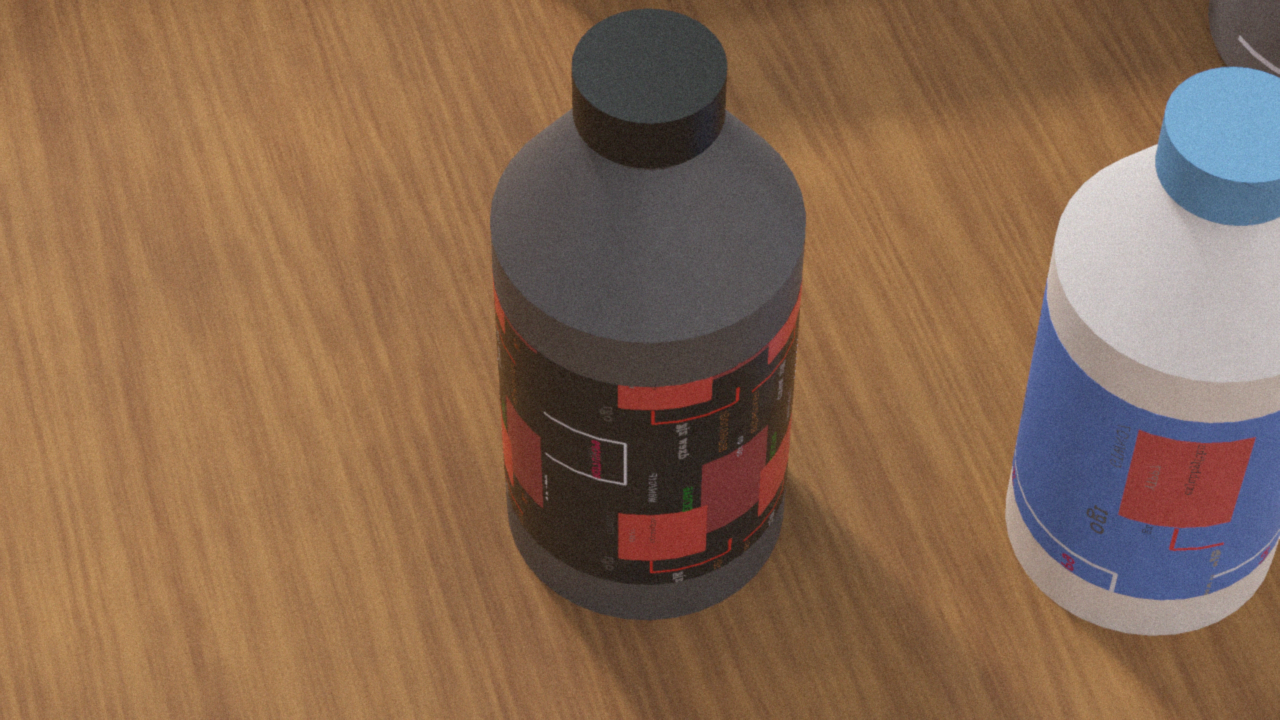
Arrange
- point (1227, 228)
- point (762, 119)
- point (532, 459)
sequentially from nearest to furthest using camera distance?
point (1227, 228)
point (532, 459)
point (762, 119)

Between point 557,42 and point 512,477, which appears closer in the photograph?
point 512,477

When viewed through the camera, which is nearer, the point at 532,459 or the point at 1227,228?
the point at 1227,228

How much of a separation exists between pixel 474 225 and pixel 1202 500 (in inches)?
8.17

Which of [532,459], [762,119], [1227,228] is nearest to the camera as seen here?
[1227,228]

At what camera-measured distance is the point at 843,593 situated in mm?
650

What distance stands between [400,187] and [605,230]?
0.578 feet

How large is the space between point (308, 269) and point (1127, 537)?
0.714 feet

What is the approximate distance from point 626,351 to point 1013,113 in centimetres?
21.0

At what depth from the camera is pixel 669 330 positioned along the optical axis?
562 millimetres

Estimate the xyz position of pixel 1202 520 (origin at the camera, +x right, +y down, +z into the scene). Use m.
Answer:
(0.120, 0.034, 0.606)

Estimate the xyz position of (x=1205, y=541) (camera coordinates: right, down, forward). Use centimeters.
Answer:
(12.2, 3.9, 61.3)

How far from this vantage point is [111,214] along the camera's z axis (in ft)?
2.35

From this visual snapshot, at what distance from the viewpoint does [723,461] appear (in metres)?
0.60

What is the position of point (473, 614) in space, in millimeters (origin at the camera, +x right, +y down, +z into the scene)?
(-38, 58, 646)

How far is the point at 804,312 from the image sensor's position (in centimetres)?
69.9

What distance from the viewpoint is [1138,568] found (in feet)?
2.04

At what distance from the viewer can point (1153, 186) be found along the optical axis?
1.855 feet

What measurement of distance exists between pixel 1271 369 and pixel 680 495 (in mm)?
127

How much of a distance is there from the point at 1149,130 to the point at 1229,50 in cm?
3.0

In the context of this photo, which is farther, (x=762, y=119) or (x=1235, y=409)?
(x=762, y=119)

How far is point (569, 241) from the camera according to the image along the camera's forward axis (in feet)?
1.84

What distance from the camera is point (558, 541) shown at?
2.070 ft
